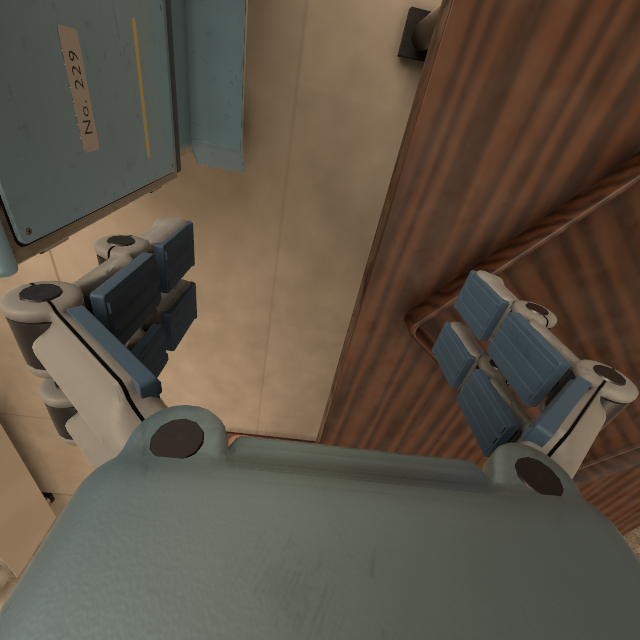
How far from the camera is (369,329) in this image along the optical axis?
18.77 inches

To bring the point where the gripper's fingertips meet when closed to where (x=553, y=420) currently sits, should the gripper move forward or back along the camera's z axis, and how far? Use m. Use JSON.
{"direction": "back", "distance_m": 0.078}

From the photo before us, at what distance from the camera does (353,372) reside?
0.526 m

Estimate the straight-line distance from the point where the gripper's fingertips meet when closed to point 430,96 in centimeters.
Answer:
28.9

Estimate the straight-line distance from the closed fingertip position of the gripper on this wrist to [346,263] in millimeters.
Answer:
738

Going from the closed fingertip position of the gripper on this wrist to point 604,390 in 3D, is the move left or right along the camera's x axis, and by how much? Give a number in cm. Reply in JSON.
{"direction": "right", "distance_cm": 7.1}

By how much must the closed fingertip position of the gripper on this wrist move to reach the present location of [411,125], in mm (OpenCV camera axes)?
(95, -198, 194)

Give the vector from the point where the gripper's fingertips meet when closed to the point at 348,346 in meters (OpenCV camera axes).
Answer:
(0.041, 0.054, 0.349)

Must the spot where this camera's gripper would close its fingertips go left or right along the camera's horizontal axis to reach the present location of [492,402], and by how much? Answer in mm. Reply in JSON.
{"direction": "right", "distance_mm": 60}

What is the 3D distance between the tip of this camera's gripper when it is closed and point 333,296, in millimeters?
782

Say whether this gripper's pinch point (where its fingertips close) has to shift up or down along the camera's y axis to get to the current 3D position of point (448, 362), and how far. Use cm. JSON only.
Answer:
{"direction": "down", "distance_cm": 3.2}

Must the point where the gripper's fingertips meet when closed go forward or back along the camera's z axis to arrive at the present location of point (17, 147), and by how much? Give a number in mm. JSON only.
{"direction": "forward", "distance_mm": 70}

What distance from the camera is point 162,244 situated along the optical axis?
0.107m

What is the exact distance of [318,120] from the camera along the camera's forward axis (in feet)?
2.240

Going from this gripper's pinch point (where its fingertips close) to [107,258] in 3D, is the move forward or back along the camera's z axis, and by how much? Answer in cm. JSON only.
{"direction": "back", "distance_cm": 5.2}

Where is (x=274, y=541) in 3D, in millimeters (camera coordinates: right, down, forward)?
(-6, 27, 39)

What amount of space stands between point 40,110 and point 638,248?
629 mm

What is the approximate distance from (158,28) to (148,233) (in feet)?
1.405

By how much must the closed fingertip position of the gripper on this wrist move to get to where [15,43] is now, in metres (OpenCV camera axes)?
(-0.201, -0.167, 0.057)

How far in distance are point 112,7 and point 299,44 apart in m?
0.432
